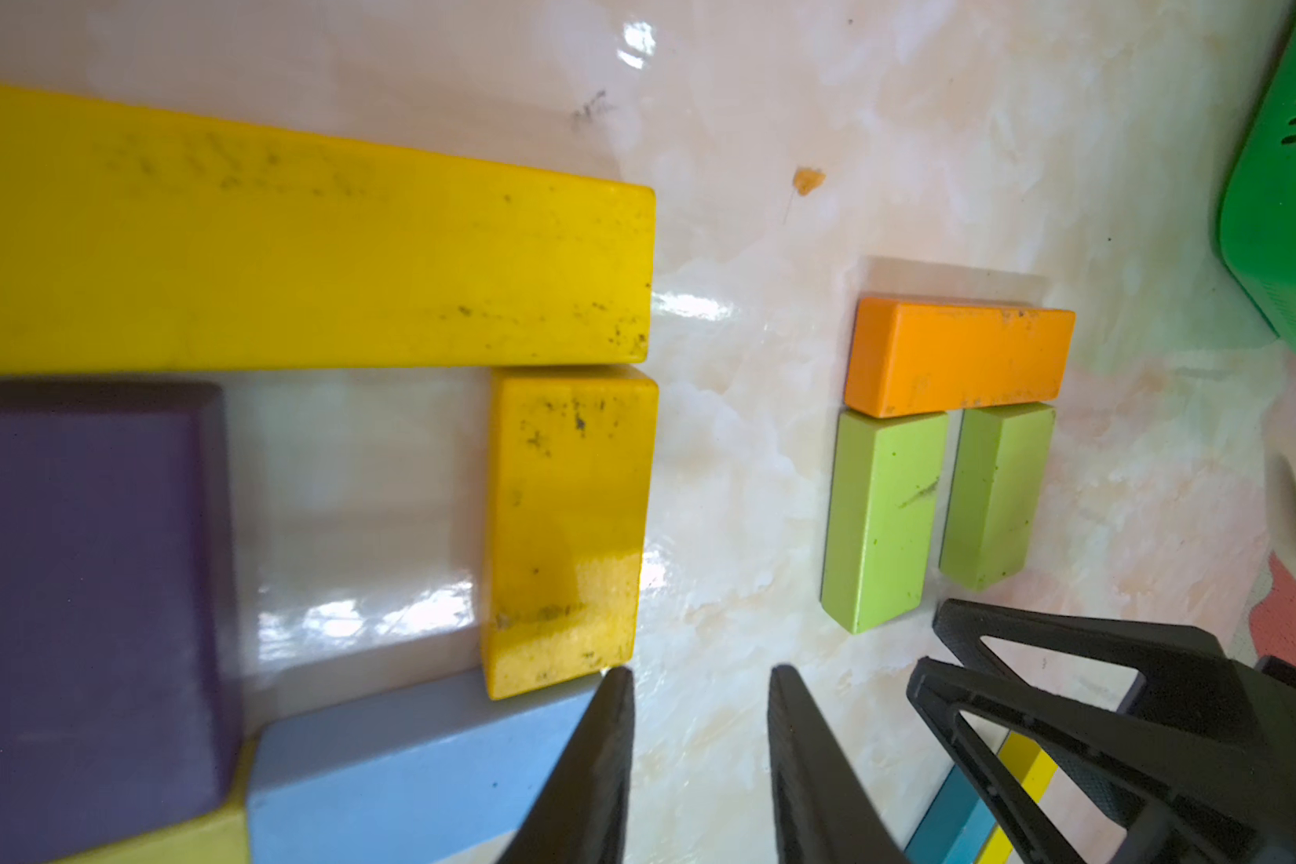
Q: how far is it the orange block at x=957, y=354 to the purple block at x=85, y=566
Give it in millimeters.
A: Close to 171 mm.
Q: Camera-to-long yellow block at x=304, y=257 range? Give it in millimeters.
A: Depth: 70 mm.
Q: What's the straight distance from the light blue block at x=401, y=770 over to the short yellow block at x=566, y=534? Give it in millimeters.
A: My estimate is 48 mm.
Q: I want to know how far the light blue block at x=401, y=770 is from the camera. Give it in millimeters.
A: Around 94 mm.
Q: Work out how far the short yellow block at x=566, y=534 is from the camera's viewpoint. Give it in millimeters.
A: Looks like 99 mm.
Q: camera to the purple block at x=85, y=566 distance pls
Give it in millimeters.
A: Its depth is about 67 mm.
Q: gripper aperture needed for the short yellow block at x=566, y=534? Give it in millimeters.
A: I'd estimate 30 mm.
